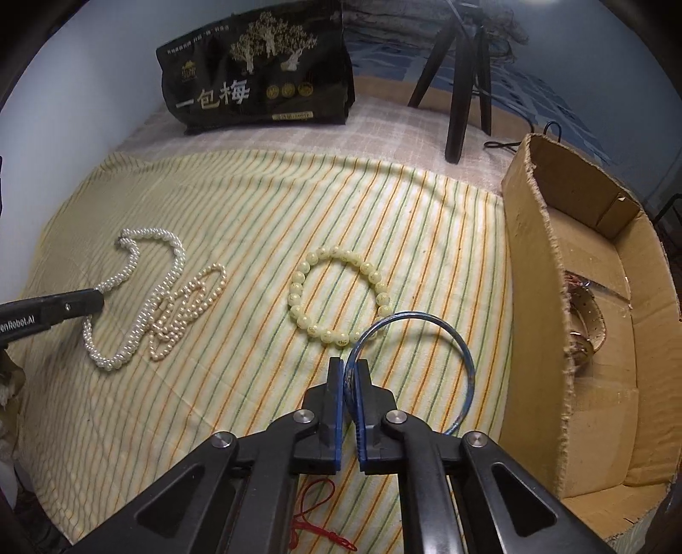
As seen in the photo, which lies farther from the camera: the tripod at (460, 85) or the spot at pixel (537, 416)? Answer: the tripod at (460, 85)
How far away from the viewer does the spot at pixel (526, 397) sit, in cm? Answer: about 9.4 cm
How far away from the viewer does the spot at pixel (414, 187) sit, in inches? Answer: about 7.2 in
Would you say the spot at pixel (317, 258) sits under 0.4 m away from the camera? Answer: yes
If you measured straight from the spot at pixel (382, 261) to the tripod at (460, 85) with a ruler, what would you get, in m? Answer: about 0.198 m
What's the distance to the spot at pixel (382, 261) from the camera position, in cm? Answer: about 15.8 cm
